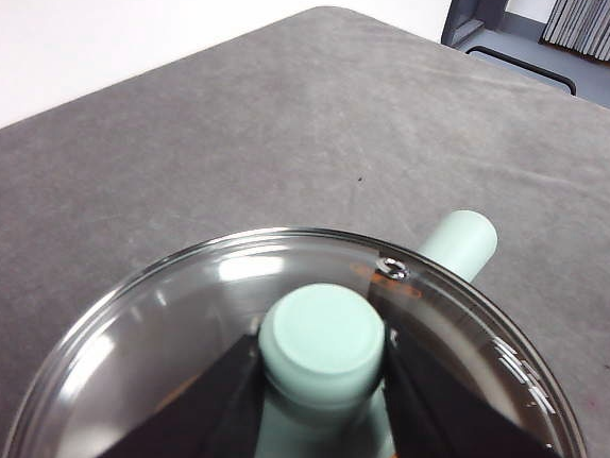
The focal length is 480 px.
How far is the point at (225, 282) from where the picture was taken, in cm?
18.5 centimeters
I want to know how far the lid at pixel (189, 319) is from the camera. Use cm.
17.4 centimeters
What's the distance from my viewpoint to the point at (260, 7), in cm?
66.8 centimeters
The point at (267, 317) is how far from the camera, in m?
0.113 meters
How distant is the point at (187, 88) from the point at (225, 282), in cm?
41.1 centimeters
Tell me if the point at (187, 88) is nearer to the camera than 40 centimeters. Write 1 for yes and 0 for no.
0
